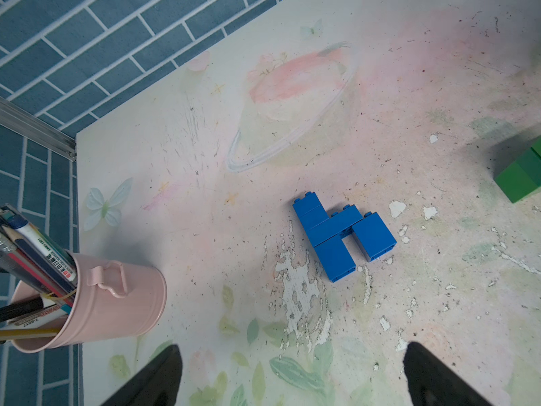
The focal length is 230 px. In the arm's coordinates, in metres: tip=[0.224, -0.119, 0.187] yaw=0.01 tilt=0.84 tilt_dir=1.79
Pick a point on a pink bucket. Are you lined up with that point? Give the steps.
Pink bucket: at (121, 296)
Going straight down, the gripper lands at: (329, 320)
Error right in the picture: about -0.222 m
Error up in the picture: about 0.024 m
Picture right, in the arm's axes = (cos(yaw), sin(yaw)) = (cos(0.01), sin(0.01)) = (1.000, 0.010)
Picture up, in the arm's axes = (-sin(yaw), cos(yaw)) = (-0.010, 1.000)
Move = error right * picture right + error up * picture up = -0.222 * (1.000, 0.010) + 0.024 * (-0.010, 1.000) = (-0.222, 0.022) m
Goal = tip + move = (0.224, -0.119) + (-0.222, 0.022) = (0.002, -0.097) m
Length of the move = sqrt((-0.222)^2 + 0.022^2) = 0.223 m
Lined up (within 0.02 m)? 0.223 >= 0.02, so no
